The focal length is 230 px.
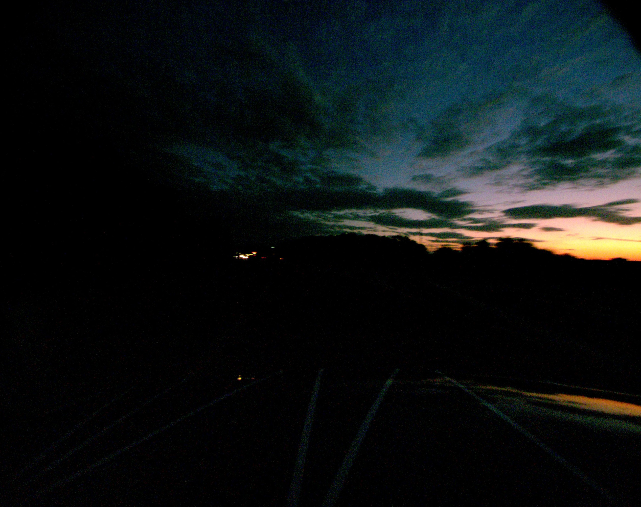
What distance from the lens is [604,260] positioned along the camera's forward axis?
73.3 meters

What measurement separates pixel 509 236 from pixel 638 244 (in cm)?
4918

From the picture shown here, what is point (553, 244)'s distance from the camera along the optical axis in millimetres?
64797

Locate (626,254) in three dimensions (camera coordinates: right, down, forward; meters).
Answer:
(95.68, -0.57, 70.60)

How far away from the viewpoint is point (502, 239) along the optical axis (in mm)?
60733

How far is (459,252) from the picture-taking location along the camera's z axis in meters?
64.9

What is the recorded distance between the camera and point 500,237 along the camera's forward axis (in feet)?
200

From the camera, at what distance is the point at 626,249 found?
71.1 metres

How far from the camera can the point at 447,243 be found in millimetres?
69816

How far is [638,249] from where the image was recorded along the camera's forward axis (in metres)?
69.0

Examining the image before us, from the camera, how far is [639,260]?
69.1 meters

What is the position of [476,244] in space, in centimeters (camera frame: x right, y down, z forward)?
(4277, -309, 6201)

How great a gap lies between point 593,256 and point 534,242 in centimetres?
3228

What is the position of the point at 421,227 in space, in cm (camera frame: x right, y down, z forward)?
(2510, -717, 5647)
